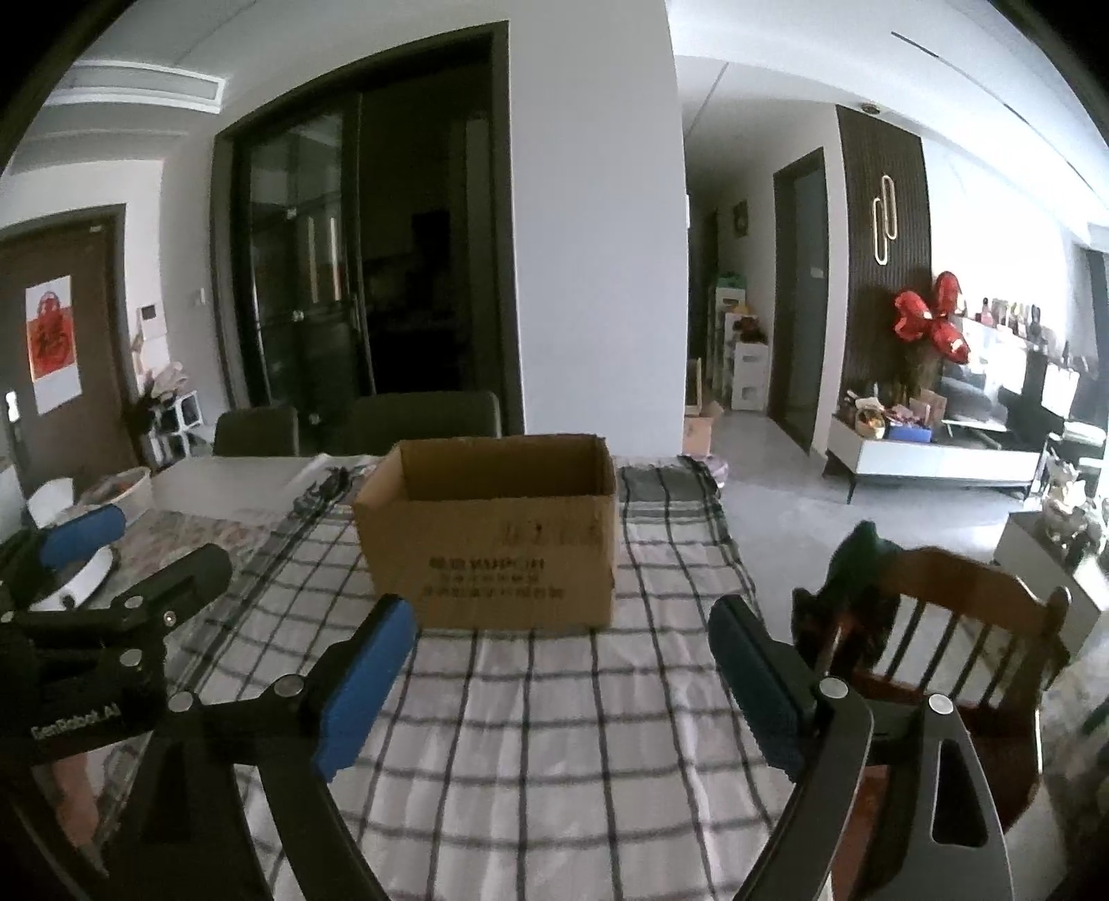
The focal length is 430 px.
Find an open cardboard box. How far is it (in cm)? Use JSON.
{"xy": [493, 548], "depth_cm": 35.1}
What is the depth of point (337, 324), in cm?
159.0
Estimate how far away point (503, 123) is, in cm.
108.9
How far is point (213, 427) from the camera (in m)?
1.708
